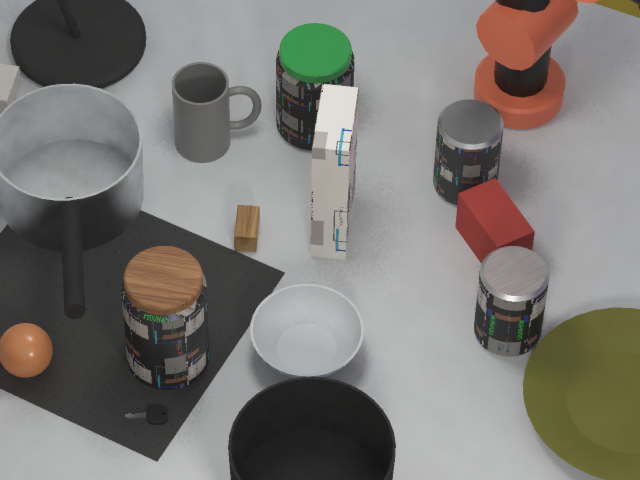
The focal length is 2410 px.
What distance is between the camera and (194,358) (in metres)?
2.55

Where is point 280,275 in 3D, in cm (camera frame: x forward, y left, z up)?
(268.3, 4.4, -4.0)

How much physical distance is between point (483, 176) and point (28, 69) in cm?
56.2

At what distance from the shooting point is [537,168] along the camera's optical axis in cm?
278.4

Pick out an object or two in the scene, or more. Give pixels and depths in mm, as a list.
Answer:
- pot (70, 174): 2763 mm
- key (152, 415): 2562 mm

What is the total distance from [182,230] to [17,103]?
0.23 m

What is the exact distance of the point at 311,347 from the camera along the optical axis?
103.15 inches

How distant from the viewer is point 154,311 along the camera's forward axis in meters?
2.47

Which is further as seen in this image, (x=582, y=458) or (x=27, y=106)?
(x=27, y=106)

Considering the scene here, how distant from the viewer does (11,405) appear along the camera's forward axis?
2.57 meters

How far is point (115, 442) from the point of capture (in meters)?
2.55

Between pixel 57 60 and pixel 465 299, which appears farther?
pixel 57 60

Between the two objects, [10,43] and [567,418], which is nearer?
[567,418]

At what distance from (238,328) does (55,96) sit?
34.9 centimetres

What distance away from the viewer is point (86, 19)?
2894 mm

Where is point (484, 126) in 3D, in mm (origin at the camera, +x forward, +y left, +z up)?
(2678, -183, 126)

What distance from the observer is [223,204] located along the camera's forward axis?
2.75 meters

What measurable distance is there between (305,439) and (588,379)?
0.32 meters
